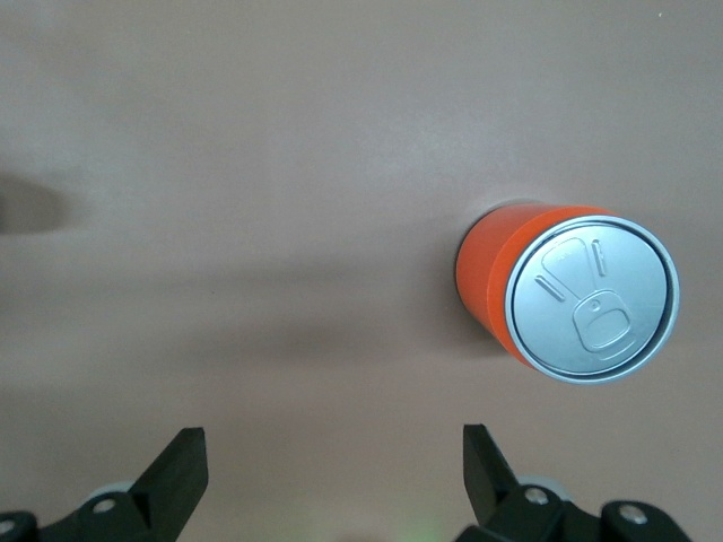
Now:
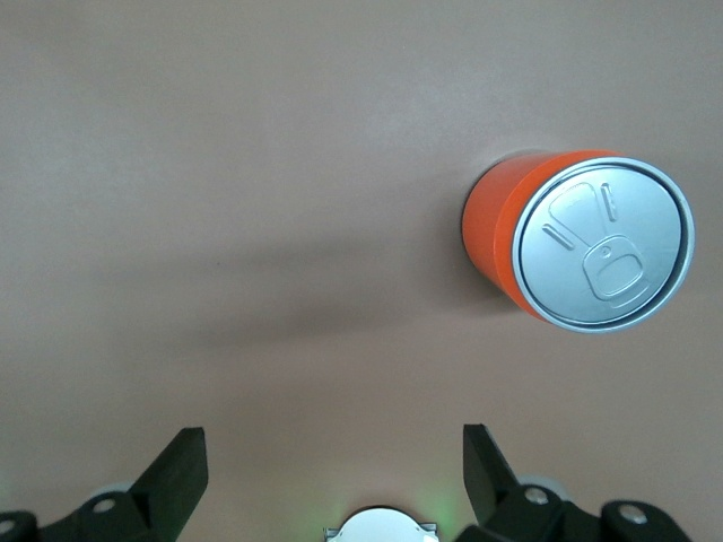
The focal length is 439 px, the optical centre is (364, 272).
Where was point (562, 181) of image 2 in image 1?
[555, 234]
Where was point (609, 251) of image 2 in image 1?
[598, 304]
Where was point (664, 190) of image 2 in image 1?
[652, 250]
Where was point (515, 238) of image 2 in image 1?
[509, 286]
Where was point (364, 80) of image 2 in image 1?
[368, 124]
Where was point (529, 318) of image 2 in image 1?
[517, 365]
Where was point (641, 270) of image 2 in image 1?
[628, 325]
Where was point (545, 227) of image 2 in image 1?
[537, 278]
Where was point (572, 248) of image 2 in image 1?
[562, 300]
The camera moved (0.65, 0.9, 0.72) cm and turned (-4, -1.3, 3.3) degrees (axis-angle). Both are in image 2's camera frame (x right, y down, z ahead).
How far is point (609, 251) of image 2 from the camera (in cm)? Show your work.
In image 1: (598, 304)
Lens distortion: small
Corrected for the turn = (598, 304) rotated by (4, 1.3, -3.3) degrees = (611, 260)
Disparity in y = 260 - 251 = 9 px, too small to triangulate
Depth by eye ≈ 40.1 cm
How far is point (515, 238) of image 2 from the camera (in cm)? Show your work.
In image 1: (509, 286)
Lens distortion: small
Corrected for the turn = (509, 286) rotated by (4, 1.3, -3.3) degrees = (520, 247)
Disparity in y = 247 - 238 = 9 px, too small to triangulate
Depth by eye ≈ 40.3 cm
